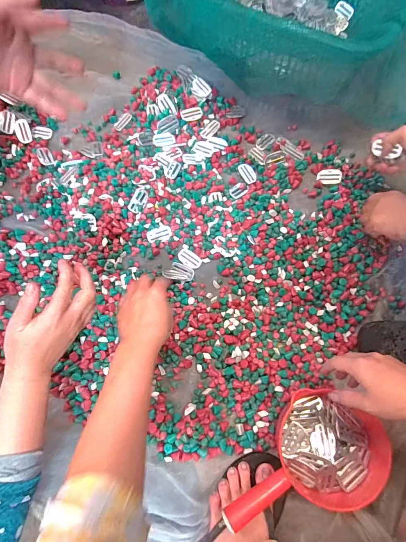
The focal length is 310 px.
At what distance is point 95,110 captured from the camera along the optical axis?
0.679 meters

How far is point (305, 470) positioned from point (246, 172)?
1.738 feet

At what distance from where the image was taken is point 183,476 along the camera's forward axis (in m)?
0.464

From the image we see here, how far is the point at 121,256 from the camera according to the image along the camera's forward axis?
0.585 meters

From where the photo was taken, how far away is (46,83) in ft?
1.254

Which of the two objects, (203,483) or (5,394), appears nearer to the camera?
(5,394)

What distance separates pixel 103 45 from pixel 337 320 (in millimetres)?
793

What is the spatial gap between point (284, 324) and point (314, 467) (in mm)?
216

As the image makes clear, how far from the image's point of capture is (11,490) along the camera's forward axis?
33.9 centimetres

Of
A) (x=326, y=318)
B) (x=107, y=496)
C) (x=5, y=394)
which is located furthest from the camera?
(x=326, y=318)

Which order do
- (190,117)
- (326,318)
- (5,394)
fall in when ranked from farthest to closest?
(190,117), (326,318), (5,394)

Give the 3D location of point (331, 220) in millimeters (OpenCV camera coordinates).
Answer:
(250, -99, 601)

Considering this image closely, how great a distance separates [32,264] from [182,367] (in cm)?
33.0

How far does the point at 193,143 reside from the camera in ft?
2.140

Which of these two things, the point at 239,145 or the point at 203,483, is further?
the point at 239,145

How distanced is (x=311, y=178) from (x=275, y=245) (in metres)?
0.179

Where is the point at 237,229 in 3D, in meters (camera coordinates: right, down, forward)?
(0.066, -0.078, 0.585)

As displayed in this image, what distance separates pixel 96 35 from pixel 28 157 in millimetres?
339

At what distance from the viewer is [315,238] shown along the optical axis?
59.5cm

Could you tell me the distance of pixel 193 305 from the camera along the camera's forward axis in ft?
1.823

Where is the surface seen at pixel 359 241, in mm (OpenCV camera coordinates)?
(300, -56, 592)

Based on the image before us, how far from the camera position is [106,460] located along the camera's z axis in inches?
11.52

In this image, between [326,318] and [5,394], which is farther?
[326,318]
